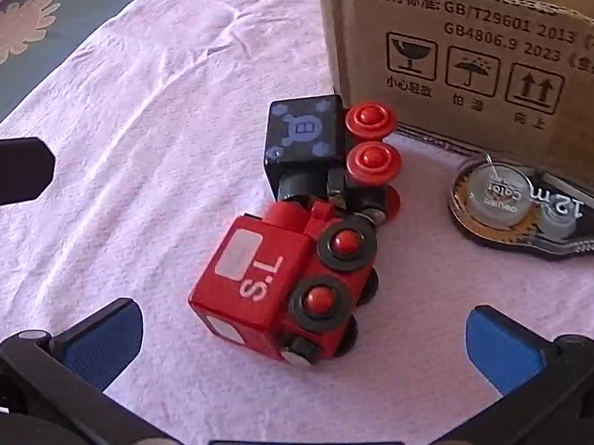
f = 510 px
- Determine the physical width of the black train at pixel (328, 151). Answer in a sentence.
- I'd put it at 0.050 m.
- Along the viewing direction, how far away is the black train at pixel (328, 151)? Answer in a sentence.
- The depth is 0.181 m.
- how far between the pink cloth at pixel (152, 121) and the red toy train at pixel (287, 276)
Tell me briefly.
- About 0.131 m.
